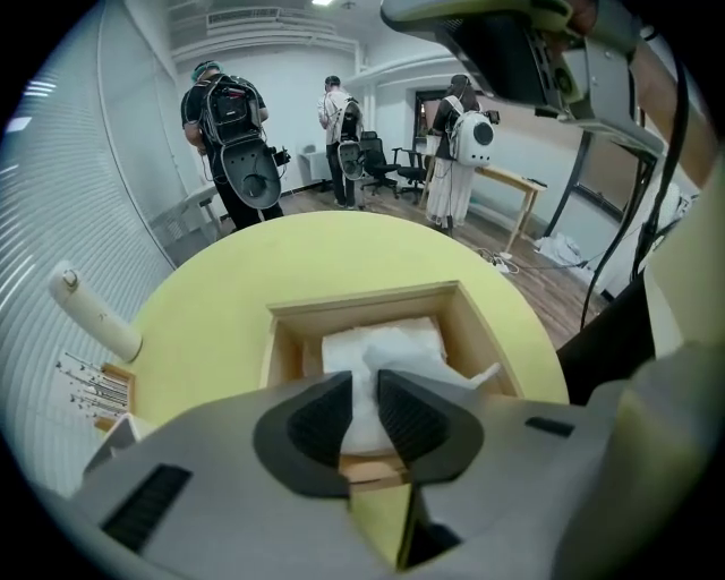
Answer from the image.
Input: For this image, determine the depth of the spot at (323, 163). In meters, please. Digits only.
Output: 2.371
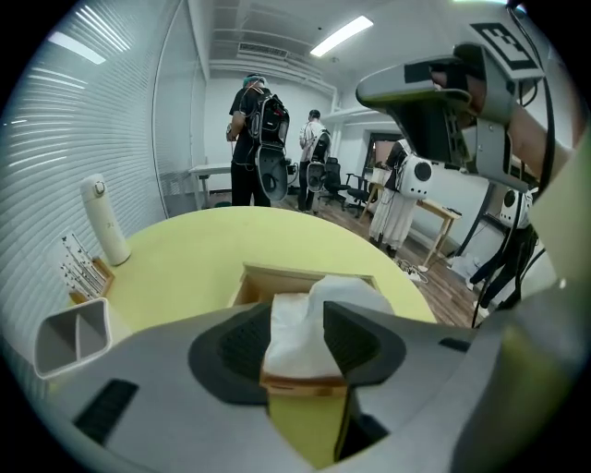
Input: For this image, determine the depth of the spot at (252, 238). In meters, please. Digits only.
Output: 0.360
